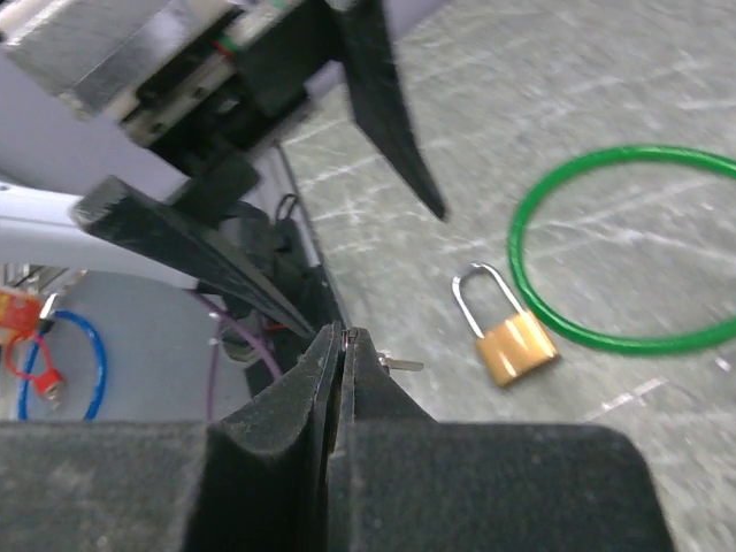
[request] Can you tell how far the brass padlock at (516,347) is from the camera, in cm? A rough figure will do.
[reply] 41 cm.
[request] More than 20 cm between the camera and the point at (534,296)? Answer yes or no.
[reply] Yes.
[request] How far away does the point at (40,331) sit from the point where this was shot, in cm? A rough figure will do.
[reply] 76 cm.
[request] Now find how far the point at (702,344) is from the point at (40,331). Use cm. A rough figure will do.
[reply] 85 cm.
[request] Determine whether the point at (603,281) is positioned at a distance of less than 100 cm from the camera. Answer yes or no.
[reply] Yes.
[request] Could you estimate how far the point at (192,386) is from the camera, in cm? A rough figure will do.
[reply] 58 cm.
